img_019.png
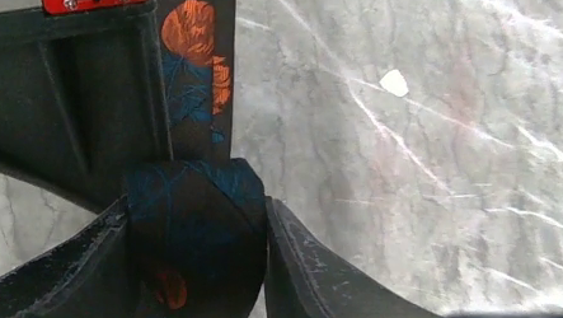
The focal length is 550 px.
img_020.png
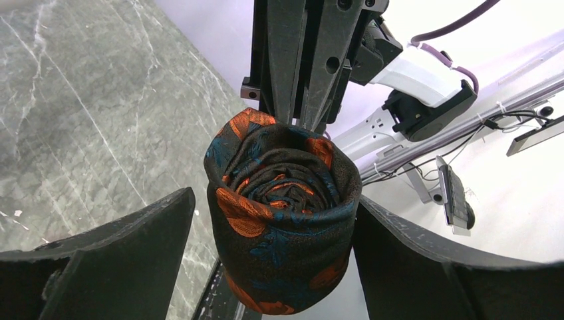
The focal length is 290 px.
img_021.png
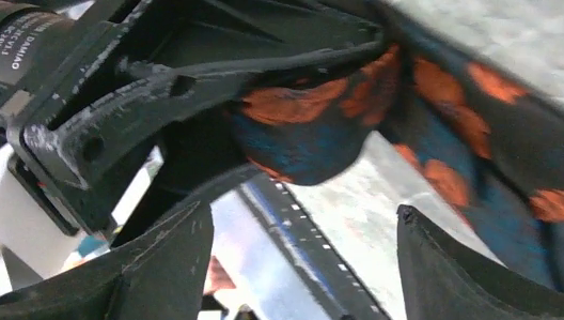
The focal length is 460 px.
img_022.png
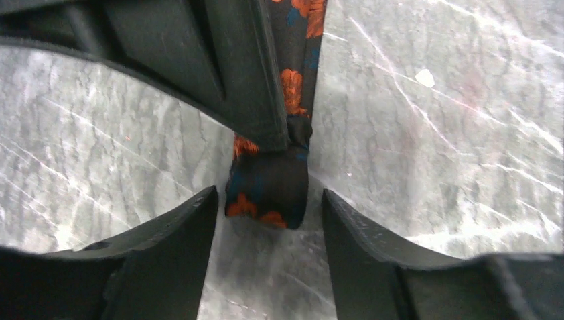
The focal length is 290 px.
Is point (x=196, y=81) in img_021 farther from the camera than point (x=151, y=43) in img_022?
Yes.
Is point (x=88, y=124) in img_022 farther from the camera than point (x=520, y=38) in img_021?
Yes.
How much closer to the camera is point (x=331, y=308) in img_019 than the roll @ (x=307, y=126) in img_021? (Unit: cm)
9 cm.
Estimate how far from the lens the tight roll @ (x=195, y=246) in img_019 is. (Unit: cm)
13 cm.
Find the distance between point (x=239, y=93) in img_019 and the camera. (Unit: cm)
20 cm.
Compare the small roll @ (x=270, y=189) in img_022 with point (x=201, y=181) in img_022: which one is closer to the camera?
The small roll @ (x=270, y=189) in img_022.
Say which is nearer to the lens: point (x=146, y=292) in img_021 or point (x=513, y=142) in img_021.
Point (x=146, y=292) in img_021.
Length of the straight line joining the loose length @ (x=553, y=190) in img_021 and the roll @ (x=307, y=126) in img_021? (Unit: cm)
8 cm.
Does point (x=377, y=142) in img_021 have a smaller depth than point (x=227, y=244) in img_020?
No.
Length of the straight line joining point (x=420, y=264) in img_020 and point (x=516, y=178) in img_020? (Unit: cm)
133 cm.
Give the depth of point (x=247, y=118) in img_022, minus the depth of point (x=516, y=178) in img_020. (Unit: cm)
-96 cm.
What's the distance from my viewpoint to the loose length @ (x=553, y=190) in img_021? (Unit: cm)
14 cm.
